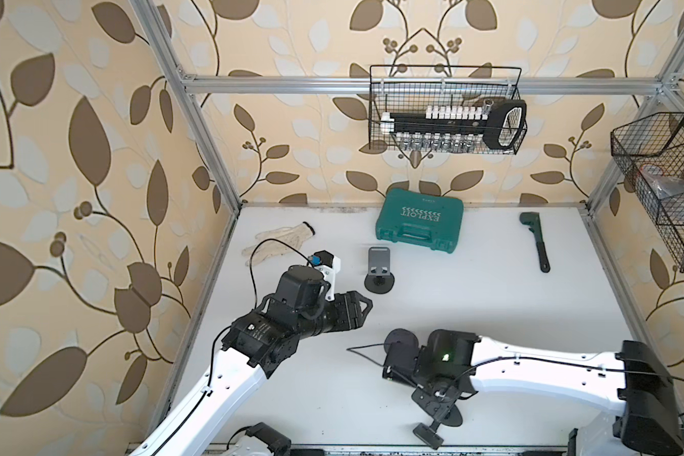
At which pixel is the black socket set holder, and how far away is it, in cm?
(449, 128), 85.0 cm
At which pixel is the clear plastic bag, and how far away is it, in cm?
(680, 202), 71.5 cm
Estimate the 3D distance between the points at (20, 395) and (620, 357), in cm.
83.5
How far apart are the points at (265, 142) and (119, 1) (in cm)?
42.5
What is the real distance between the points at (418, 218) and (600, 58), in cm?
60.2
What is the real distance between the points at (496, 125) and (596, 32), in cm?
31.3
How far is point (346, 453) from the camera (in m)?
0.78
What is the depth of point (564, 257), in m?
1.10
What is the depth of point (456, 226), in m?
1.14
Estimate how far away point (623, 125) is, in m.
0.85
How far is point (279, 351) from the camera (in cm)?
51.2
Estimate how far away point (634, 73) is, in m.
0.92
